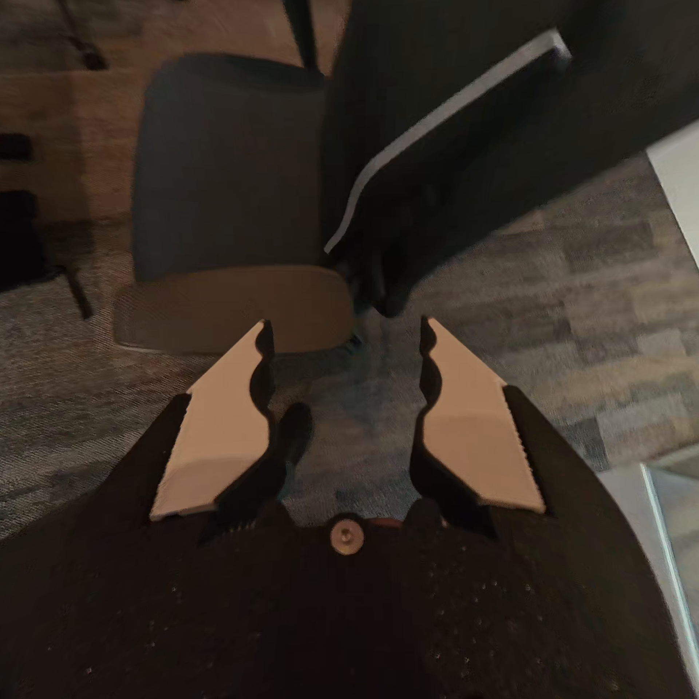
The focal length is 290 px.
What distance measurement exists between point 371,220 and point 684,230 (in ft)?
5.51

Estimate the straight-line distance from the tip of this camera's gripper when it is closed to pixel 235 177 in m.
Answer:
0.53

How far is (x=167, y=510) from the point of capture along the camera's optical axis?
2.33 inches

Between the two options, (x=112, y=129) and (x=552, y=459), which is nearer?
(x=552, y=459)

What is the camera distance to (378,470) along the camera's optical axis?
968mm

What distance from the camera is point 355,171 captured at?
34.0cm

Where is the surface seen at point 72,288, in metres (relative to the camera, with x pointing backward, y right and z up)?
(-0.898, -0.849, 0.188)

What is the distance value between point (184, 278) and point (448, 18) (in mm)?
295

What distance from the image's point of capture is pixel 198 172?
530mm

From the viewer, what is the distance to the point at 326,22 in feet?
3.67

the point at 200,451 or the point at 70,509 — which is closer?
the point at 200,451

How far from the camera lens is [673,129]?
0.540 feet

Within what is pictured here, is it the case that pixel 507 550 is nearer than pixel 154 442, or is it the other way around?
pixel 507 550

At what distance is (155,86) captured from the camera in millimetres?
540

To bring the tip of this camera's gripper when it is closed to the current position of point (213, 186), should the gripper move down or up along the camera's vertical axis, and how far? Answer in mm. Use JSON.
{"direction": "up", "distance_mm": 281}

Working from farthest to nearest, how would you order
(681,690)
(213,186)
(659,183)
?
(659,183) > (213,186) > (681,690)

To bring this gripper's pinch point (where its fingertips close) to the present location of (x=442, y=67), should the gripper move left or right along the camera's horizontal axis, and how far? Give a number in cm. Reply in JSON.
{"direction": "right", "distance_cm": 6.3}

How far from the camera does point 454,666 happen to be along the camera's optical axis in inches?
1.52

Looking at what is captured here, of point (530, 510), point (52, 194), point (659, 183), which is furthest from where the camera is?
point (659, 183)

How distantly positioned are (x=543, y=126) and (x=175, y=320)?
34.8cm

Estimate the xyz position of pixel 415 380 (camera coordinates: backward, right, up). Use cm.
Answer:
(-101.8, 22.9, -10.8)

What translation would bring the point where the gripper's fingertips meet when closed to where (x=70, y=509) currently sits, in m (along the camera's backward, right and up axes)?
(-0.170, -0.307, -0.190)

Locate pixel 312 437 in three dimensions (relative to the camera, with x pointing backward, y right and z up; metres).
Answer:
(-0.949, -0.121, -0.286)

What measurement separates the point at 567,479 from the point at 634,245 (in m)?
1.67

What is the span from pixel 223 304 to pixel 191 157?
41.0 cm

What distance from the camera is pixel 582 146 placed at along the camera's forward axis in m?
0.20

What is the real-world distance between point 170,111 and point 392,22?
0.49 m
